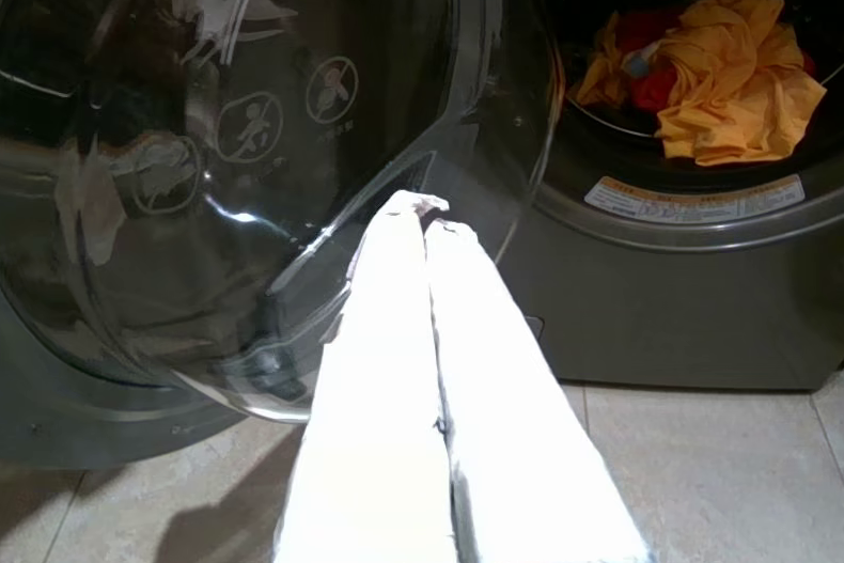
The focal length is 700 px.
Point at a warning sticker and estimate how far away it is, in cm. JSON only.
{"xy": [640, 204], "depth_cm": 81.8}
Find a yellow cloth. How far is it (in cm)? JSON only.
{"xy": [745, 97], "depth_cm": 80.9}
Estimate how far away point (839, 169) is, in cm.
76.9
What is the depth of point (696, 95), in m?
0.828
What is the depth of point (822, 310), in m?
0.879
